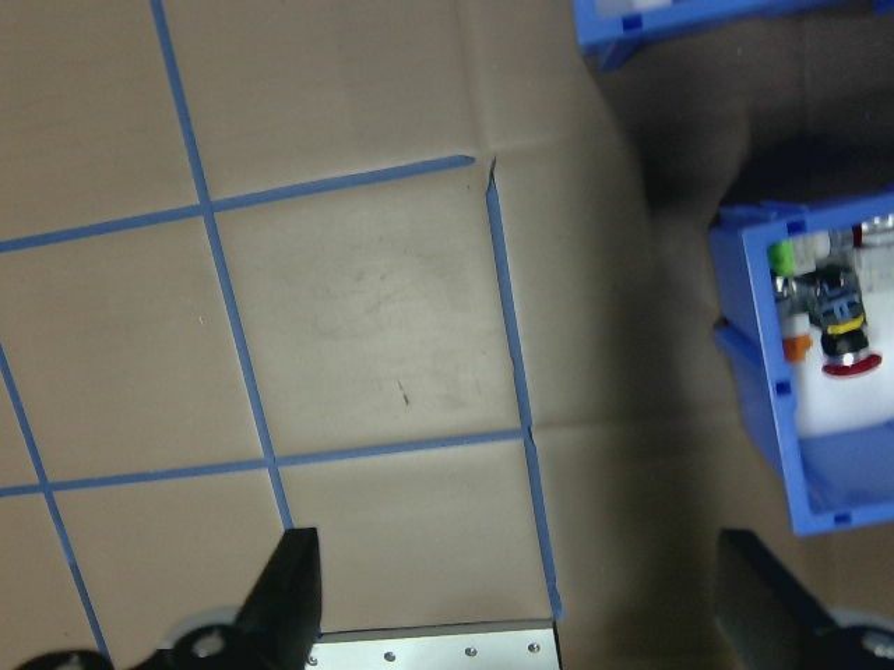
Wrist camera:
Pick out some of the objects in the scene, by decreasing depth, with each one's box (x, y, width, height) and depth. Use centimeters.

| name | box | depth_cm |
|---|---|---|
| blue plastic bin | [710, 190, 184, 345] | 44.8 |
| green plastic object | [768, 240, 28, 38] | 44.4 |

